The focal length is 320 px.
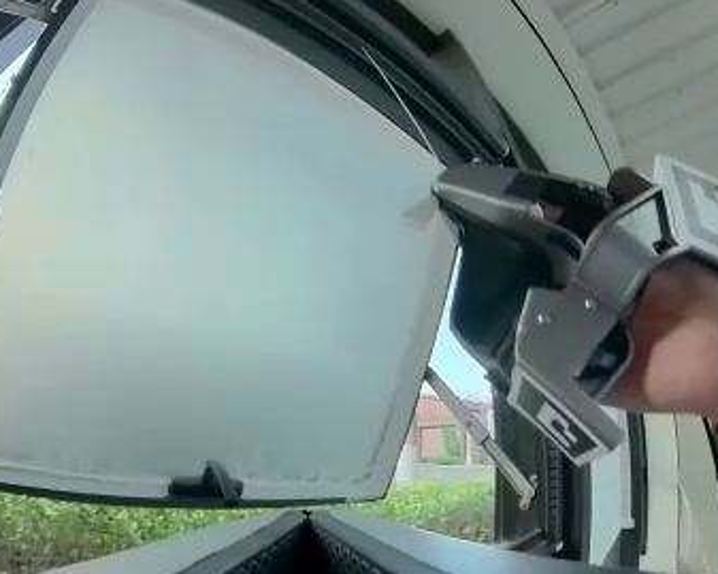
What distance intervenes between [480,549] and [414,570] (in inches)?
0.79

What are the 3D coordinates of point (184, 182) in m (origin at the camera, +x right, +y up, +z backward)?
(-0.239, 0.157, -0.415)

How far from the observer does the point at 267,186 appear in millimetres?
495

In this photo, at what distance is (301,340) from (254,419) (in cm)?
15.4

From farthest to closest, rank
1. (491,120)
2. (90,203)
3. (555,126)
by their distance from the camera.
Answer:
(555,126)
(491,120)
(90,203)

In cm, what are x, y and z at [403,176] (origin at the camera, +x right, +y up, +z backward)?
(9.5, 23.0, -67.8)

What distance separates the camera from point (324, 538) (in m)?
0.08

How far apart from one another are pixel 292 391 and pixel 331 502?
247 millimetres

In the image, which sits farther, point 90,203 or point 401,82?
point 401,82

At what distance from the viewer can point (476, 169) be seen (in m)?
0.20

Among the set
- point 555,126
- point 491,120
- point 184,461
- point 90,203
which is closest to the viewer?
point 90,203

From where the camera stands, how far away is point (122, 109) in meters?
0.36

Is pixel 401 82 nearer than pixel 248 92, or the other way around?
pixel 248 92

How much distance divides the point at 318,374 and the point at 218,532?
18.97 inches

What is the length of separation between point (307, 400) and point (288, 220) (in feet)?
1.00

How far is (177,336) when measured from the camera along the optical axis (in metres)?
0.40

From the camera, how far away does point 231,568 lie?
0.05m

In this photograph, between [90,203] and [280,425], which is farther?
[280,425]

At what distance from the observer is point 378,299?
63.0cm

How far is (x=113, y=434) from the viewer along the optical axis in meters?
0.33

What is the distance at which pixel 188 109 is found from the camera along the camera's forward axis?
0.42m

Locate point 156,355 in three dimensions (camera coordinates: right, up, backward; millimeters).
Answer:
(-278, -87, -381)

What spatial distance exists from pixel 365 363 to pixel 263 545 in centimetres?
54.9
